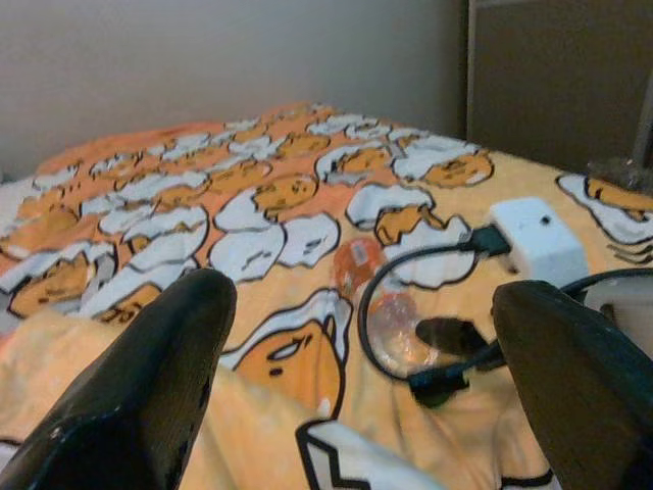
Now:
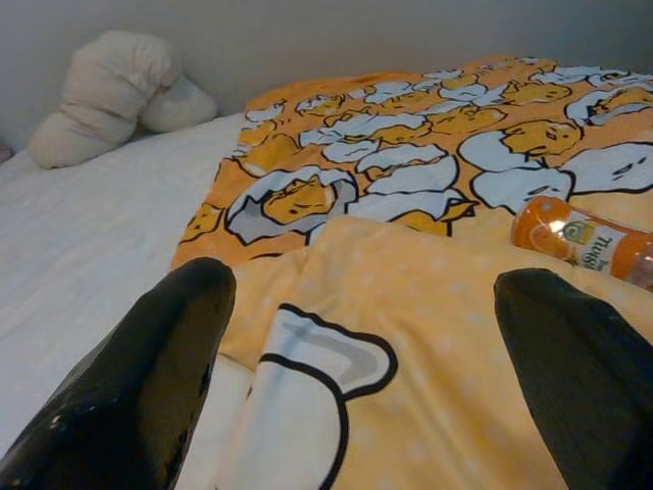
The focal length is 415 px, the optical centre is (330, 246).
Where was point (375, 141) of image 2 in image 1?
[153, 205]
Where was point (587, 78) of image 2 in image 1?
[346, 128]
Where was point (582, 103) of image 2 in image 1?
[329, 157]
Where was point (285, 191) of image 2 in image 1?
[45, 274]
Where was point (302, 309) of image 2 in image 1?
out of view
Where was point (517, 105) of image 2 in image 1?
[285, 158]
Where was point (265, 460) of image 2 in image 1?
out of view
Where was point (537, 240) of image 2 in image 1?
hidden
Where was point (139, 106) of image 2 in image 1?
out of view
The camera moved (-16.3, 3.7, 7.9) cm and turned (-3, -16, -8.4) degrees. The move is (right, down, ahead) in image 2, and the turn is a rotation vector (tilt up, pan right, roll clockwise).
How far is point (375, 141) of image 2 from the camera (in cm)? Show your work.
Same point in image 1: (153, 205)
Lens distortion: small
With the camera's turn undone = (153, 205) rotated by (3, 16, 8.4) degrees = (286, 171)
Shift in x = 286 - 375 = -89 px
Pixels from centre = 286 - 330 = -44 px
Depth = (focal length * move right - pixels from centre * move ahead) / shift = (415 * (-16.3) - (-44) * 7.9) / (-89) = (-6764.5 - (-347.6)) / (-89) = -6416.9 / (-89) = 72.1 cm
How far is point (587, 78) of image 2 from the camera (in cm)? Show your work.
Same point in image 1: (346, 128)
Lens distortion: small
With the camera's turn undone = (346, 128) rotated by (3, 16, 8.4) degrees = (488, 109)
Shift in x = 488 - 587 = -99 px
Pixels from centre = 488 - 330 = 158 px
Depth = (focal length * move right - pixels from centre * move ahead) / shift = (415 * (-16.3) - 158 * 7.9) / (-99) = (-6764.5 - 1248.2) / (-99) = -8012.7 / (-99) = 80.9 cm
